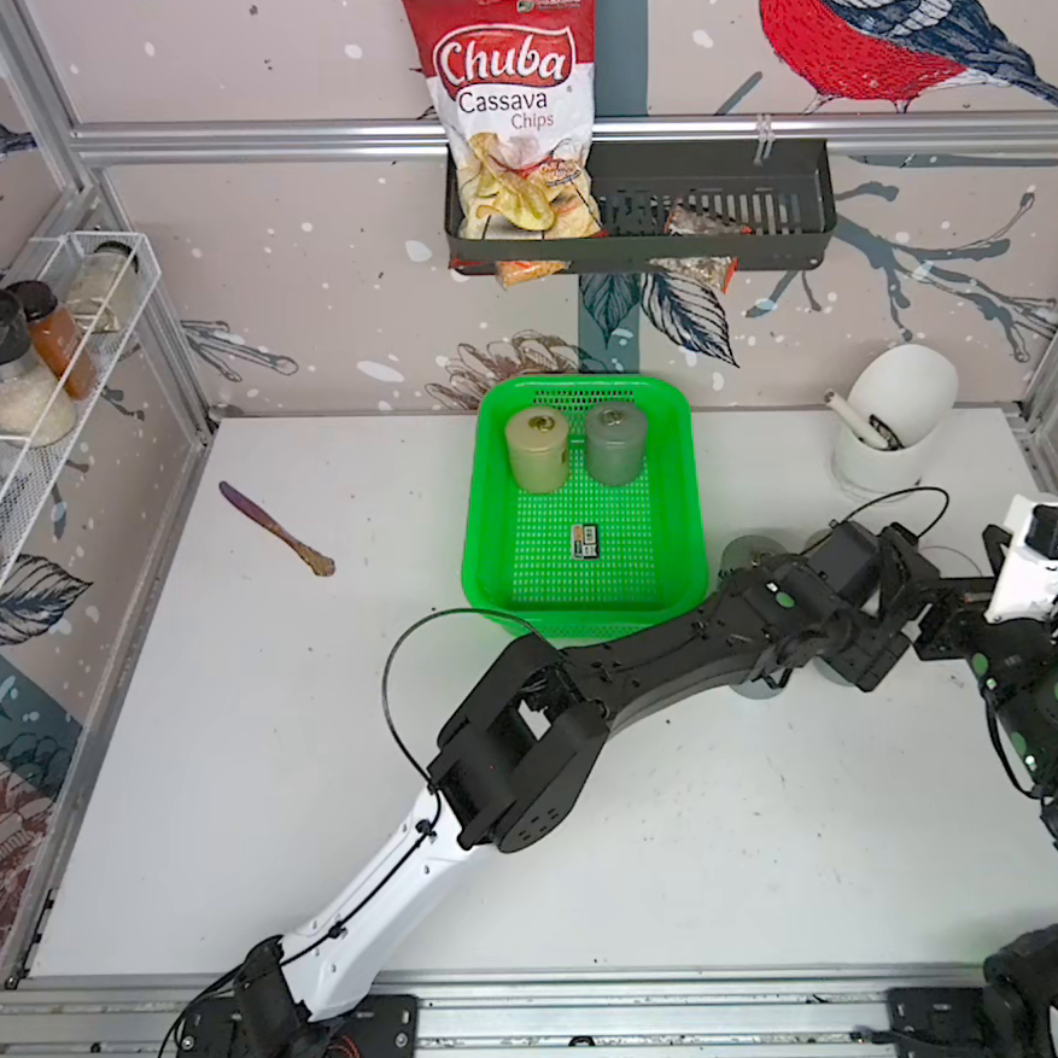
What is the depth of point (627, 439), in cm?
109.8
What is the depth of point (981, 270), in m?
1.130
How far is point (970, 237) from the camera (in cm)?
110.5
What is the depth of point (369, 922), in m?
0.617
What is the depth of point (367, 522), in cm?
112.1
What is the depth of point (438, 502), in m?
1.149
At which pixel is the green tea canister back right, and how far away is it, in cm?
(613, 428), 108.6 cm
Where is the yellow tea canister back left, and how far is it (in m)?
(538, 436), 1.085 m
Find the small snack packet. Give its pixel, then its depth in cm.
(689, 222), 92.5 cm
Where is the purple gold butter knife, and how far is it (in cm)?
(321, 565), 106.6 cm
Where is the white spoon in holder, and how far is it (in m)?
(870, 434), 1.064 m
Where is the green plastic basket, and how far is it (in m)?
(585, 516), 1.107 m
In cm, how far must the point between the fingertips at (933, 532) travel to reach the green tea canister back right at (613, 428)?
46.2
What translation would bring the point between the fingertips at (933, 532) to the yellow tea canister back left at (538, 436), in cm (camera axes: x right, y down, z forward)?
-33.4, -9.9, 37.8
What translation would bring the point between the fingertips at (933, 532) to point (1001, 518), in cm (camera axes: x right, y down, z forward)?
0.7, -1.5, -9.9
